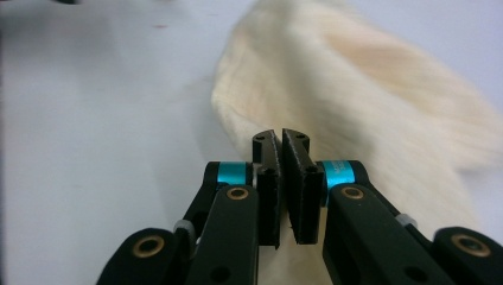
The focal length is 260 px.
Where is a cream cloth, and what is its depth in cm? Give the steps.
Location: (320, 77)
Opposite edges: (226, 52), (490, 164)
Size in pixels = √((490 − 226)² + (164 − 52)²) = 287 px
Physical size ≈ 19.6 cm
Distance from the camera = focal length × physical size / size in pixels = 260 × 19.6 / 287 = 17.8 cm
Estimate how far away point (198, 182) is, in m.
0.162
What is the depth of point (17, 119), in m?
0.201
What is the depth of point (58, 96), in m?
0.210
